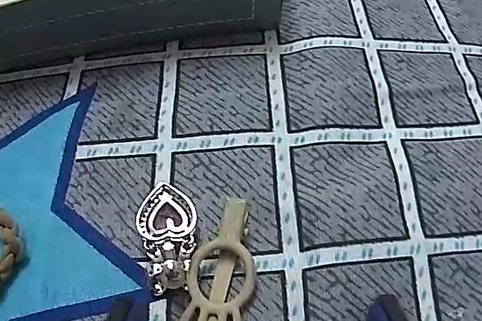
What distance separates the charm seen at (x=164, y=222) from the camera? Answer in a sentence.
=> By my estimate, the charm seen at (x=164, y=222) is 13.6 cm from the camera.
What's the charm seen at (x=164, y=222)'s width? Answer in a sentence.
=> From the image, the width of the charm seen at (x=164, y=222) is estimated at 1.6 cm.
